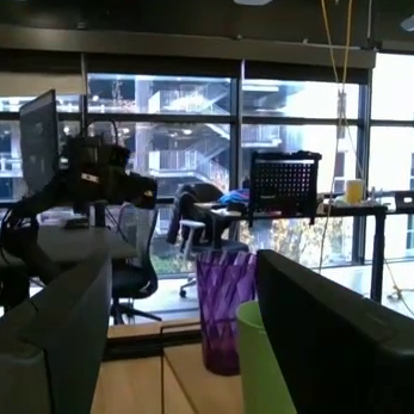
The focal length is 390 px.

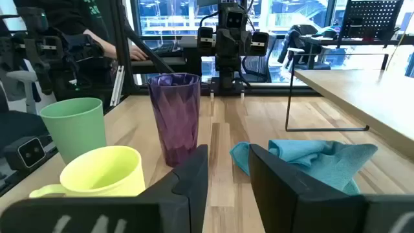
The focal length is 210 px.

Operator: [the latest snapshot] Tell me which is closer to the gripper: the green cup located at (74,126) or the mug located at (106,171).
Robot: Looks like the mug.
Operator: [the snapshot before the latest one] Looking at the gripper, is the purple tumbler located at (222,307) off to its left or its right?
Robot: Right, that's it.
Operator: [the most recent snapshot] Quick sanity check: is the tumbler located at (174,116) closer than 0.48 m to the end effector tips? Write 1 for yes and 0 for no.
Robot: 1
